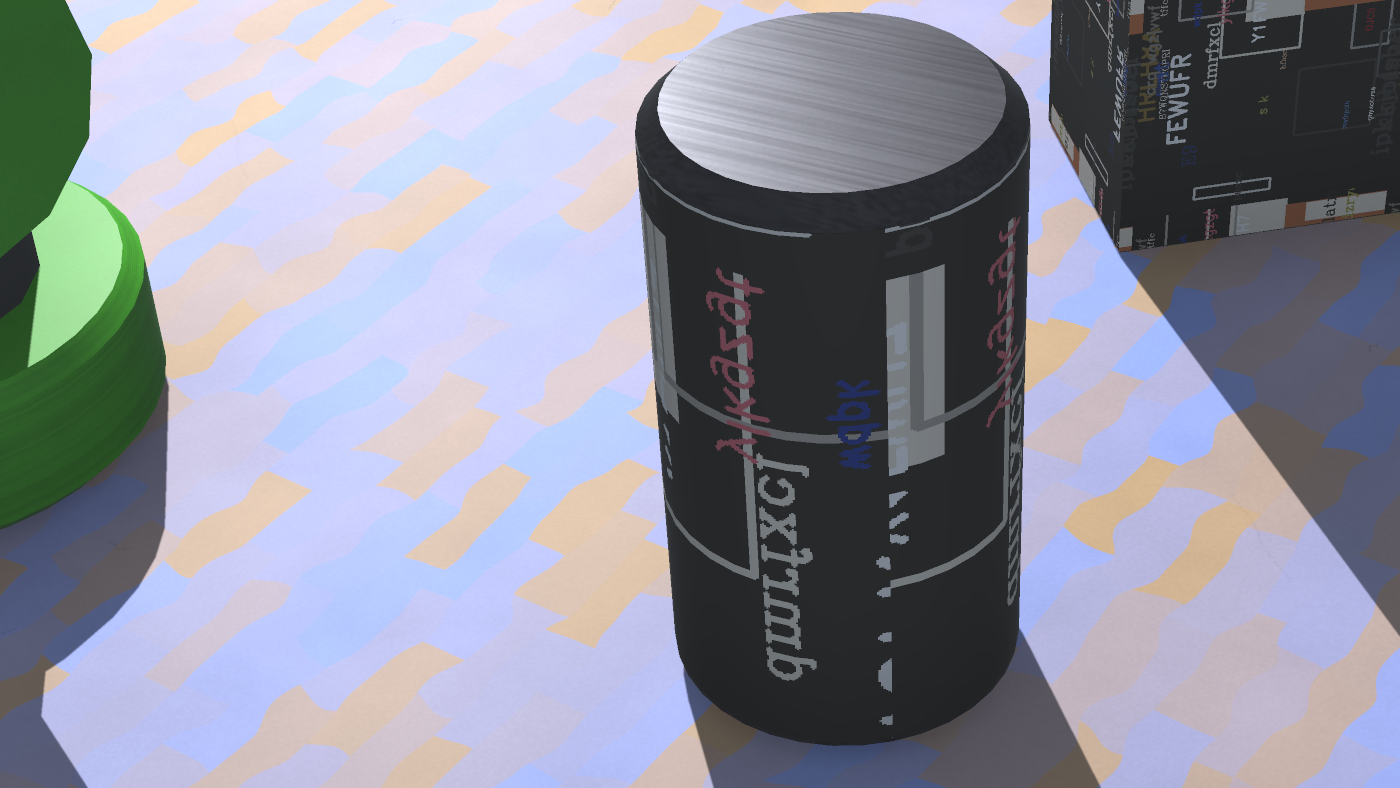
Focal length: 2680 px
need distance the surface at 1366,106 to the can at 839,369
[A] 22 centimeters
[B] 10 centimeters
A
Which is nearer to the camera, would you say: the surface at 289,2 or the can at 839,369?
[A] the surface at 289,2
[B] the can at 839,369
B
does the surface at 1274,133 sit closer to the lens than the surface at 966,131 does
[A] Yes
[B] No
B
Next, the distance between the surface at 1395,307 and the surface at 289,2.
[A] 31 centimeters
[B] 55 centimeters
A
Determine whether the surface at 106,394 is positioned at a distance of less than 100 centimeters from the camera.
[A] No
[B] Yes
B
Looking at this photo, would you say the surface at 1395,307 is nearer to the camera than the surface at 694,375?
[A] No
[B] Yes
A
